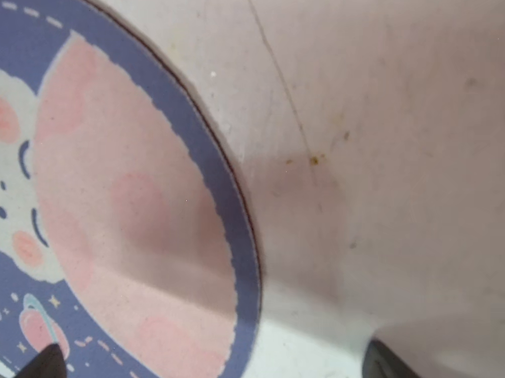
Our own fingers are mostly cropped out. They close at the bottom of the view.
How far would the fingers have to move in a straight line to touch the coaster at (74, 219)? approx. 6.9 cm
